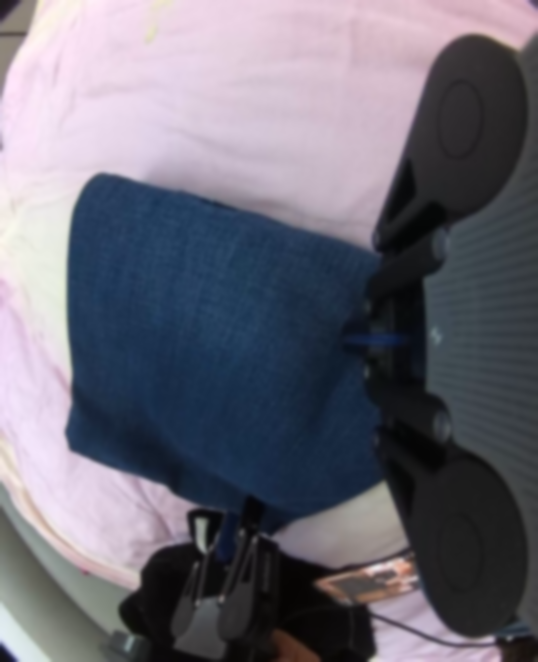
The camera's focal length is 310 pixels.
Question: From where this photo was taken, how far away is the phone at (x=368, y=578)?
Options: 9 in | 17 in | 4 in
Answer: 9 in

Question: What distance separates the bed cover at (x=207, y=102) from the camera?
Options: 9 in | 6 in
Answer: 6 in

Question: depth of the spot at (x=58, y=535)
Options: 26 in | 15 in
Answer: 15 in

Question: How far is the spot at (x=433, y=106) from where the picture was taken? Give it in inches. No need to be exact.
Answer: 2 in

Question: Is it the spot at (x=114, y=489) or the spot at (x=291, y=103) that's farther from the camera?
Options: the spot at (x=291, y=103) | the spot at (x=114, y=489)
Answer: the spot at (x=114, y=489)

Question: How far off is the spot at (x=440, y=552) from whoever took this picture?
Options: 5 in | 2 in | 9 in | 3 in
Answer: 2 in

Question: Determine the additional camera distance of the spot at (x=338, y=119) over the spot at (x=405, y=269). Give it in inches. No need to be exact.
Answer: 2 in

